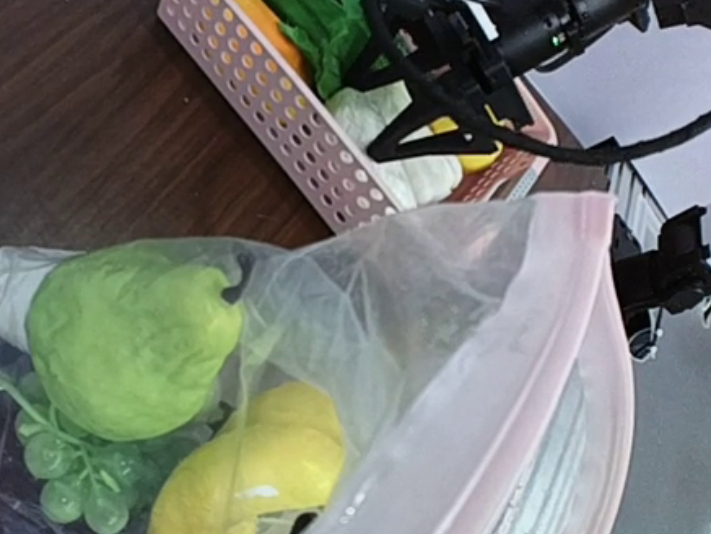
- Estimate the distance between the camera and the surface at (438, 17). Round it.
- Around 0.28 m.
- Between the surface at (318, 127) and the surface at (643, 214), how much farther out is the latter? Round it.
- Around 0.37 m.
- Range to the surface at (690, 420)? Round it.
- Around 0.65 m.
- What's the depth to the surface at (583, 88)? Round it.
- Around 0.65 m.
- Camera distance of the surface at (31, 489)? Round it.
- Around 0.21 m.
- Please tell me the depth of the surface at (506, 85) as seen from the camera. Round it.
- Around 0.29 m.
